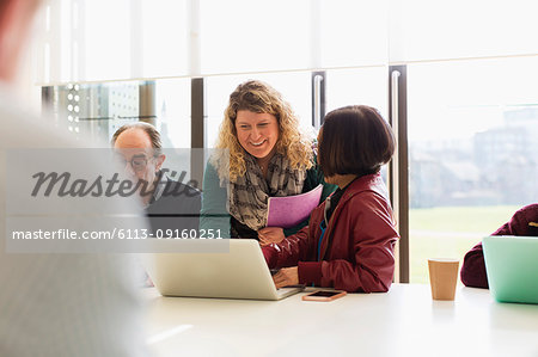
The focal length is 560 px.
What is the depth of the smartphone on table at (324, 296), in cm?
142.9
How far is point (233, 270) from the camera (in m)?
1.416
